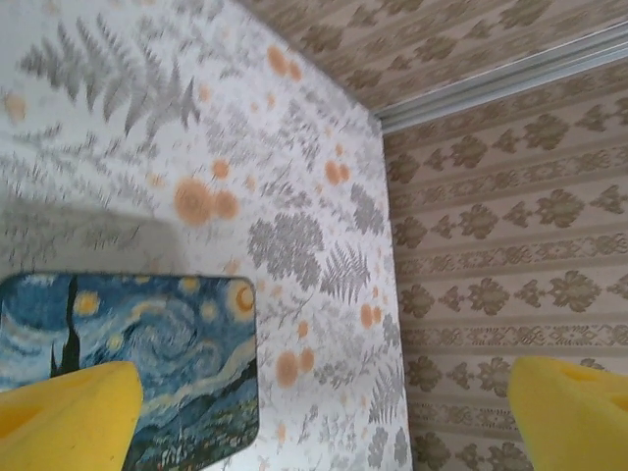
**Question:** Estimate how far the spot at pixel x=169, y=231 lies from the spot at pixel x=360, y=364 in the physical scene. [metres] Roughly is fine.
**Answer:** 0.37 m

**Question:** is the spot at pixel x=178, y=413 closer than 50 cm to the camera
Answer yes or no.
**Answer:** Yes

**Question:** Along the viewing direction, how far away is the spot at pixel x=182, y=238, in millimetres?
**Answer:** 354 mm

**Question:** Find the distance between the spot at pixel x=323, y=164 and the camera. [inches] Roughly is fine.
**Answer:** 23 in

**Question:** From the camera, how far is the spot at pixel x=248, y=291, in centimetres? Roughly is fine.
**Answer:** 31 cm

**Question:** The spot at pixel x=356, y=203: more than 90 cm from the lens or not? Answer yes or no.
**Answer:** No

